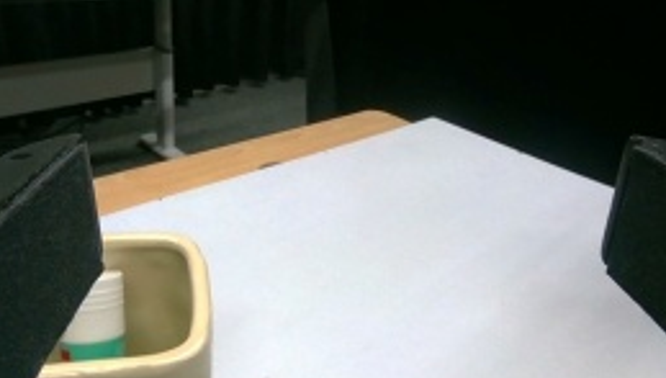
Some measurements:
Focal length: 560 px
- Checking: how far is point 65,1 from my camera right now, in meters?
- Measured from the camera, point 65,1 is 1.94 metres away.
- Checking: how far is the bottle located at 91,320 from my camera right now, in meters?
- Measured from the camera, the bottle located at 91,320 is 0.23 metres away.
- Checking: how far is point 489,11 from my camera right now, in meters?
- Measured from the camera, point 489,11 is 1.31 metres away.
